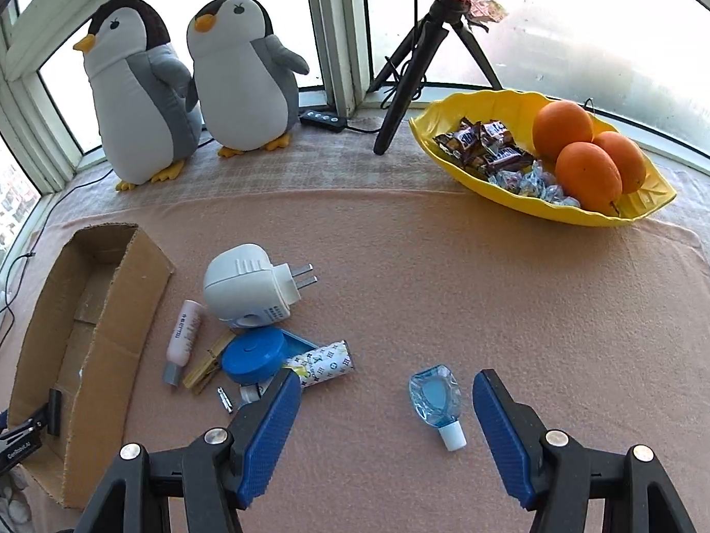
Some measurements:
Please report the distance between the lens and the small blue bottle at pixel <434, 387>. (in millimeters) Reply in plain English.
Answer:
The small blue bottle at pixel <434, 387> sits 193 millimetres from the camera.
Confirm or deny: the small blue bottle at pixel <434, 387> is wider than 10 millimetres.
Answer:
yes
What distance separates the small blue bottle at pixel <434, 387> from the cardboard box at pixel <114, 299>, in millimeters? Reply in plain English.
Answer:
Between the small blue bottle at pixel <434, 387> and the cardboard box at pixel <114, 299>, the distance is 254 millimetres.
